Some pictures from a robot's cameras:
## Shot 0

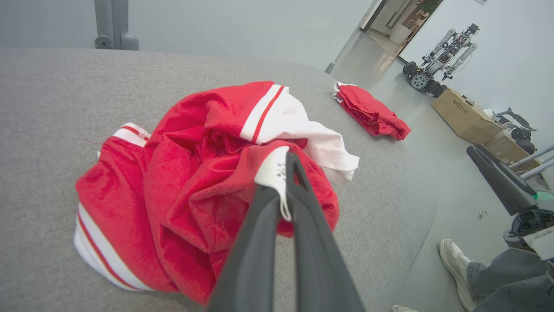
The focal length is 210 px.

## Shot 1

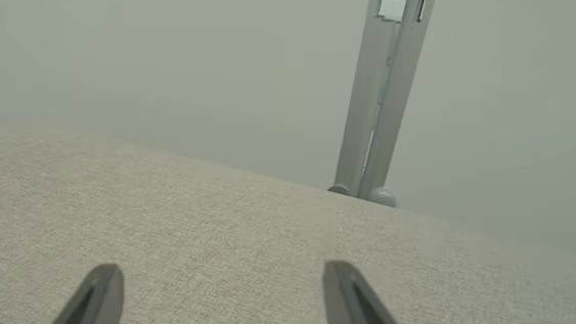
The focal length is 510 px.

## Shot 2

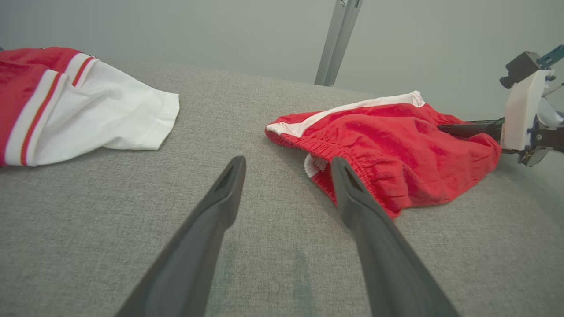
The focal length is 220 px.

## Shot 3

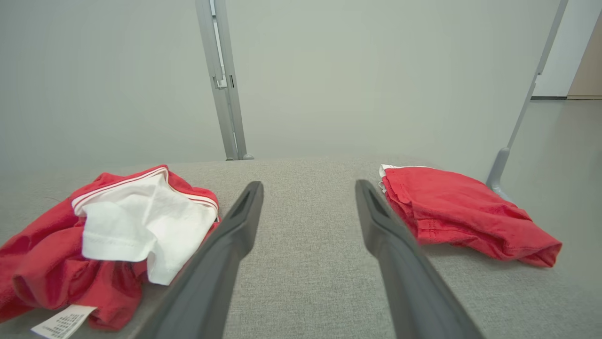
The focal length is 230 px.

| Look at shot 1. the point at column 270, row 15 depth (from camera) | 2.2 ft. |
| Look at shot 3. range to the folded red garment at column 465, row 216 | 0.8 ft. |
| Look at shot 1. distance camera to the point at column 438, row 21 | 2.1 ft. |
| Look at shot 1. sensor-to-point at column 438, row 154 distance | 2.2 ft. |
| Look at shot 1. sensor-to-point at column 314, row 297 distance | 0.9 ft. |
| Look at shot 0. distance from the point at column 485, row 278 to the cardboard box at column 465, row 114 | 6.5 ft. |
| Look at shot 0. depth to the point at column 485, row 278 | 2.0 ft. |
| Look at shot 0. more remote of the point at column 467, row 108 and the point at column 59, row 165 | The point at column 467, row 108. |
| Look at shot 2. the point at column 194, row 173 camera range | 0.6 ft. |
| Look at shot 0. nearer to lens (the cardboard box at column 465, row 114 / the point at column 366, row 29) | The cardboard box at column 465, row 114. |
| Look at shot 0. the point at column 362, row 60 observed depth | 8.1 ft. |
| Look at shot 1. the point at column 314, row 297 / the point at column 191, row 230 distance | 0.3 ft. |
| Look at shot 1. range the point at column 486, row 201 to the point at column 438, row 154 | 0.3 ft. |
